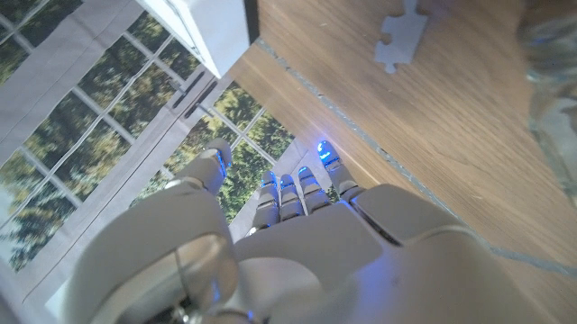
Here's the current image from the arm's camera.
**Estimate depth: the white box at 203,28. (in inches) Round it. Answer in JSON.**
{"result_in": 7}

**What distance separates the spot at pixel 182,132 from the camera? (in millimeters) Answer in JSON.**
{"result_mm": 537}

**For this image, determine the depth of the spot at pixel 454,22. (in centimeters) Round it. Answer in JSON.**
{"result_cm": 11}

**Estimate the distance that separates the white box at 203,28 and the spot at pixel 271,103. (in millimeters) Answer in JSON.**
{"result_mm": 282}

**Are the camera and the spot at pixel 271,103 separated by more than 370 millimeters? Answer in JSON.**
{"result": true}

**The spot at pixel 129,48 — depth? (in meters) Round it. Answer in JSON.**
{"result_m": 0.57}

